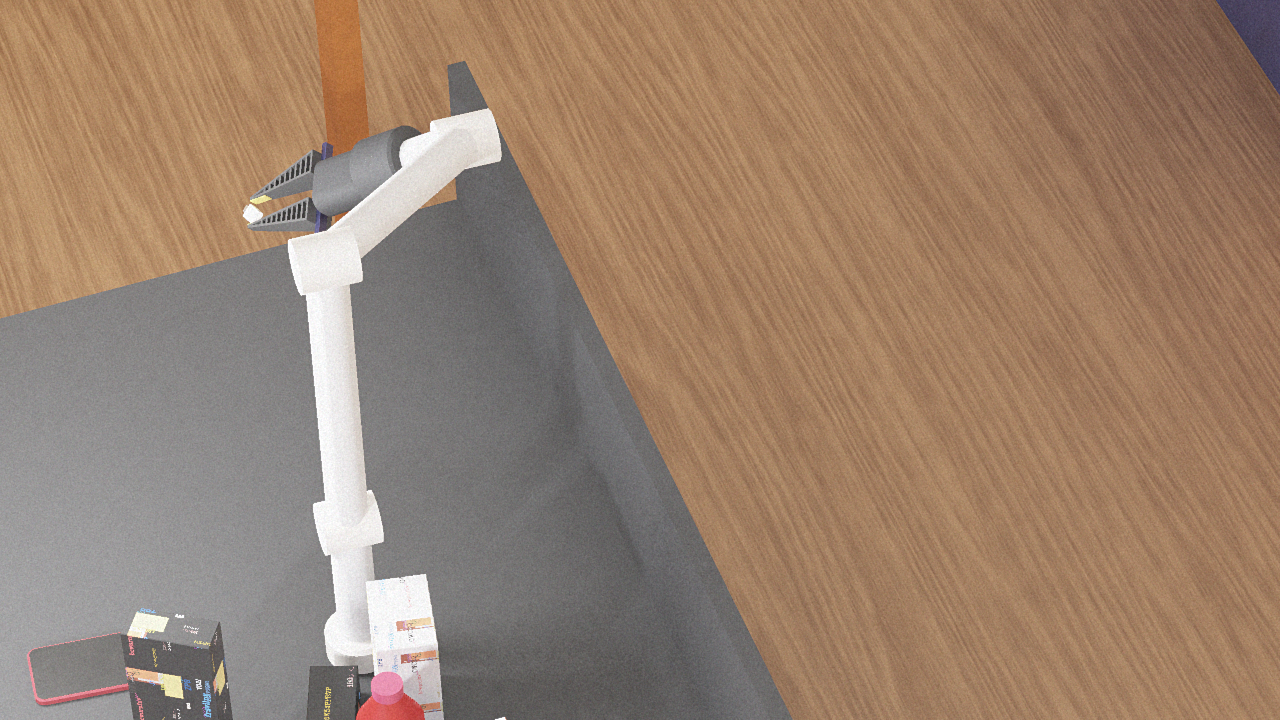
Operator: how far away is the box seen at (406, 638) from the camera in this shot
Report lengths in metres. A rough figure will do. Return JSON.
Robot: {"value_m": 4.6}
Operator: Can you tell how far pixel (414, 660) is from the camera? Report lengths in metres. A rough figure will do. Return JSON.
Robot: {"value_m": 4.6}
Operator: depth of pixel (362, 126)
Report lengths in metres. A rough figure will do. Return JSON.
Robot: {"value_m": 5.8}
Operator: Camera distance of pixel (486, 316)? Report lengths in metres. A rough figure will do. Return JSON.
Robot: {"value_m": 5.1}
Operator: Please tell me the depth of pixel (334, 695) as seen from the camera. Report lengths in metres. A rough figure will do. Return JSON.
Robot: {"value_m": 4.7}
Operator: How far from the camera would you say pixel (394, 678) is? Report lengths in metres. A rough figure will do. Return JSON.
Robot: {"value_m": 4.5}
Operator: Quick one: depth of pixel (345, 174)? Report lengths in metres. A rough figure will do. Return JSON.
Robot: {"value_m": 4.7}
